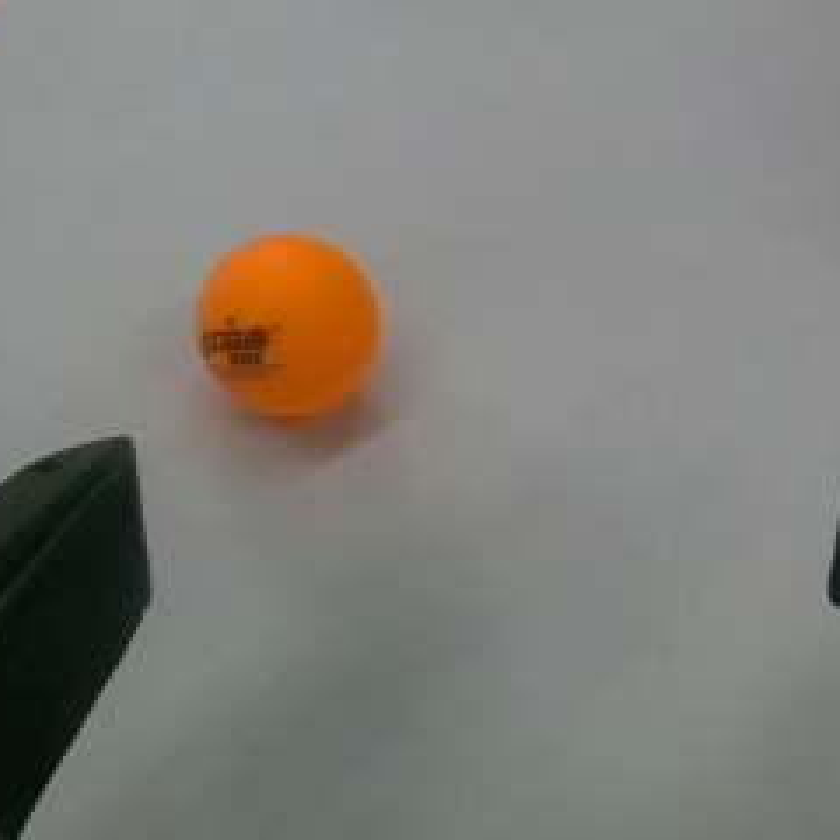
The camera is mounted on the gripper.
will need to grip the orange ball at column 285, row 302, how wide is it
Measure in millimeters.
37 mm, roughly.
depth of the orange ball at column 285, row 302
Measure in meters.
Estimated at 0.152 m.
